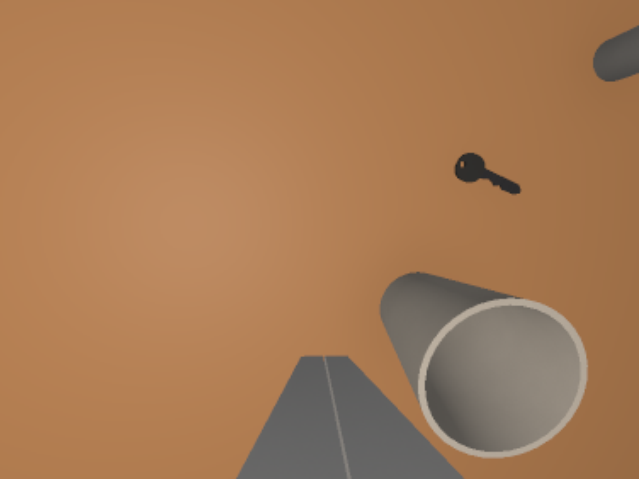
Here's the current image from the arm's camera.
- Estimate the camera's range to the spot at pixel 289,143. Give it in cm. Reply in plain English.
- The spot at pixel 289,143 sits 26.7 cm from the camera.
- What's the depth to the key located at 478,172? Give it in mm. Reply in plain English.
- The camera sees the key located at 478,172 at a depth of 278 mm.
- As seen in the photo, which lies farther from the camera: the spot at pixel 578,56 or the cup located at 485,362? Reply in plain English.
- Checking the spot at pixel 578,56 against the cup located at 485,362, the farther from the camera turns out to be the spot at pixel 578,56.
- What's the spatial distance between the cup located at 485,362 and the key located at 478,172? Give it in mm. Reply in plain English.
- The vector from the cup located at 485,362 to the key located at 478,172 has a length of 123 mm.
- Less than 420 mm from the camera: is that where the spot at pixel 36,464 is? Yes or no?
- yes
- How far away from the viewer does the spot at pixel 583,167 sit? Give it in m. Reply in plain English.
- The spot at pixel 583,167 lies at roughly 0.288 m from the camera.
